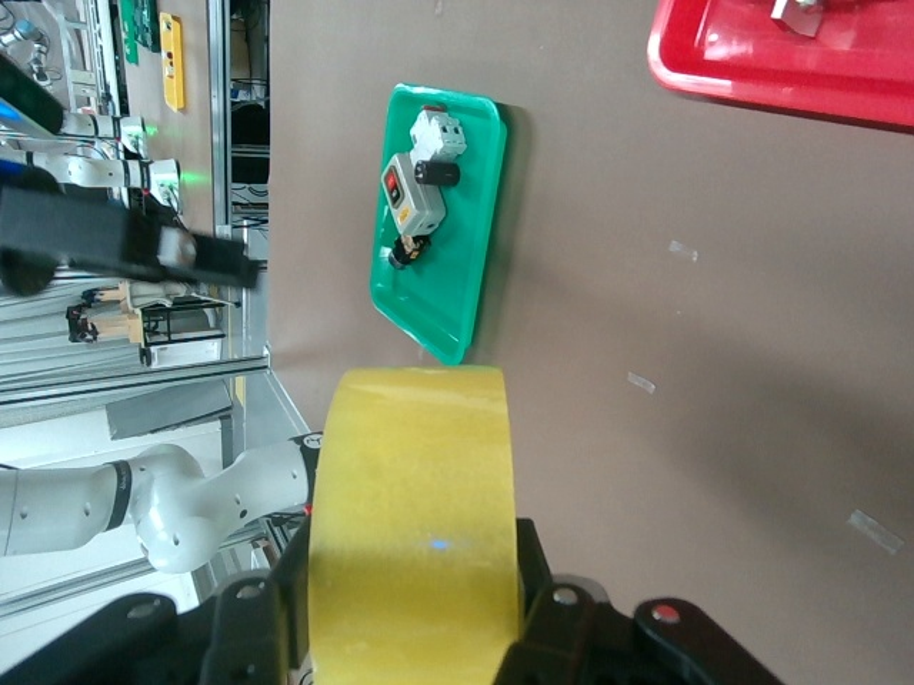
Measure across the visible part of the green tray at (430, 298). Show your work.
Real size ≈ 33.0 cm
Edges: (414, 338), (452, 91)
Apparent size = √((452 − 414)² + (338 − 91)²) = 250 px
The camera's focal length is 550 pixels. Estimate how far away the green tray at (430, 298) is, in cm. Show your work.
Depth = focal length × real size ÷ apparent size = 550 × 33.0 ÷ 250 = 72.6 cm
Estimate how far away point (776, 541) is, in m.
0.430
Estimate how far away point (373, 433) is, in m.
0.147
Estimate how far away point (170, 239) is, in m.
0.333
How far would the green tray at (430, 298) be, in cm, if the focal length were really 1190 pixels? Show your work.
Depth = focal length × real size ÷ apparent size = 1190 × 33.0 ÷ 250 = 157.1 cm
